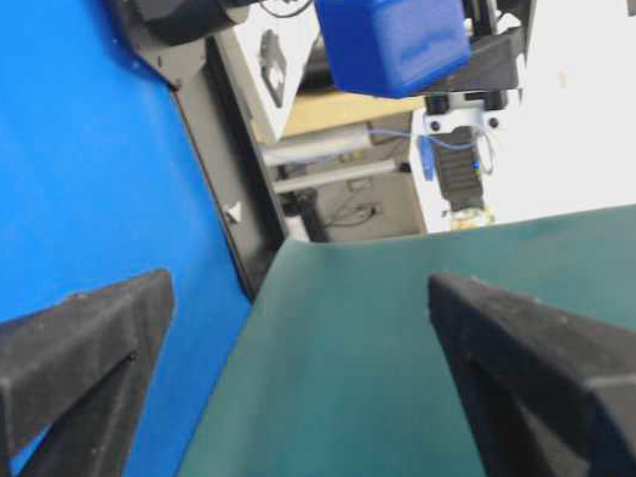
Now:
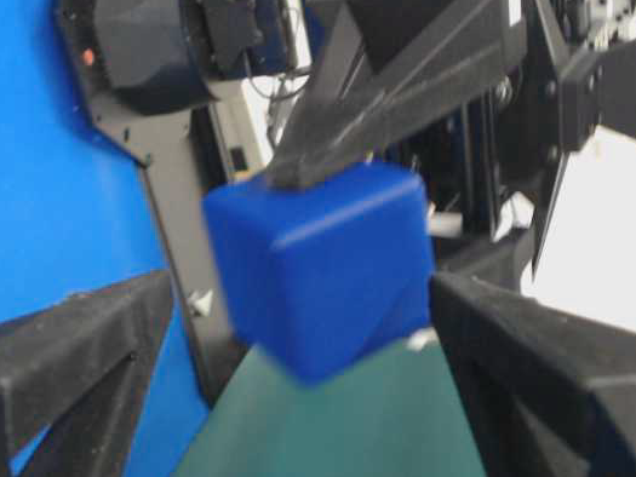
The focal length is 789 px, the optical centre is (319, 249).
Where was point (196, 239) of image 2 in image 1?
[222, 156]
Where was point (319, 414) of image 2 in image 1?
[346, 296]
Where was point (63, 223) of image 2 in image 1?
[120, 137]
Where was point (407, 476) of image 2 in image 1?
[430, 330]
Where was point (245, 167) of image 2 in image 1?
[248, 102]
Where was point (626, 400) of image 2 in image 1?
on the gripper
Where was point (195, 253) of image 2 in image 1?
[223, 169]
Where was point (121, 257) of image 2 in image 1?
[166, 168]
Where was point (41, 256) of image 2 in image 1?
[107, 164]
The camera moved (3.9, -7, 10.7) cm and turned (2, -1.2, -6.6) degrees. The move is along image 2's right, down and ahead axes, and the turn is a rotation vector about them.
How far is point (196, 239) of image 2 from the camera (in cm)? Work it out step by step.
Match in image 1: (222, 156)
Lens distortion: small
With the camera's turn undone = (222, 156) rotated by (-2, 1.2, 6.6) degrees = (249, 174)
Parallax in y = 174 − 239 = -65 px
Pixels from centre = 174 − 249 = -75 px
Depth = (focal length × move down − pixels from centre × move ahead) / parallax = (789 × (-7) − (-75) × 10.7) / (-65) = (-5523 − (-802.5)) / (-65) = -4720.5 / (-65) = 72.6 cm
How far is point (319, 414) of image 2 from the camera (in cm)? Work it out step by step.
Match in image 1: (346, 296)
Lens distortion: small
With the camera's turn undone = (346, 296) rotated by (-2, 1.2, 6.6) degrees = (355, 327)
Parallax in y = 327 − 414 = -87 px
Pixels from centre = 327 − 249 = 78 px
Depth = (focal length × move down − pixels from centre × move ahead) / parallax = (789 × (-7) − 78 × 10.7) / (-87) = (-5523 − 834.6) / (-87) = -6357.6 / (-87) = 73.1 cm
